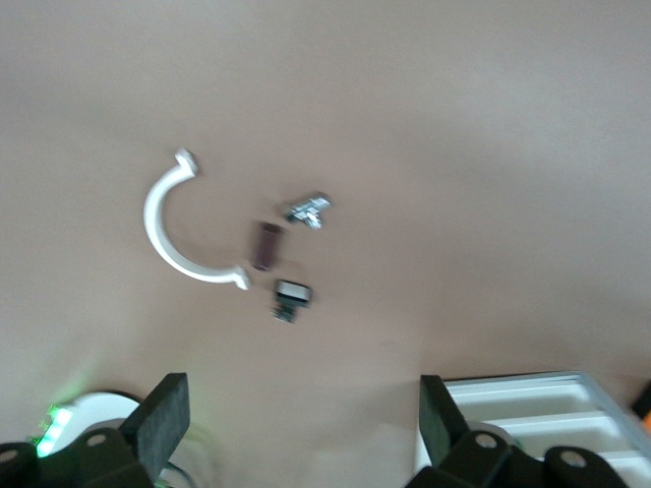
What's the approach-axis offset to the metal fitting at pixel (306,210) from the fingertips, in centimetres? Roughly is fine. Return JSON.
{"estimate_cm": 36}
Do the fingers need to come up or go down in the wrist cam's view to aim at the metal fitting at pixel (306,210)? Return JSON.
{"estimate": "up"}
